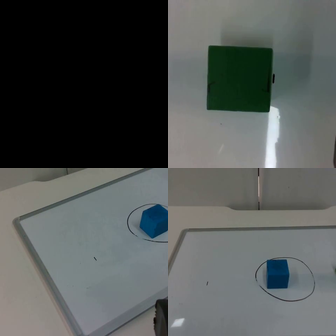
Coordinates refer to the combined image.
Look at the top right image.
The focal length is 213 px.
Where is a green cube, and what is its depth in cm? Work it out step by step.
Position in the image: (239, 78)
Edge pixels: (240, 111), (241, 46)
Size in pixels = √((241 − 240)² + (111 − 46)²) = 65 px
Physical size ≈ 5.1 cm
Depth = focal length × physical size / size in pixels = 213 × 5.1 / 65 = 16.7 cm
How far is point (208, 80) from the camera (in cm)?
17.0
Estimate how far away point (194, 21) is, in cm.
21.7
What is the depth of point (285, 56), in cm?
21.5
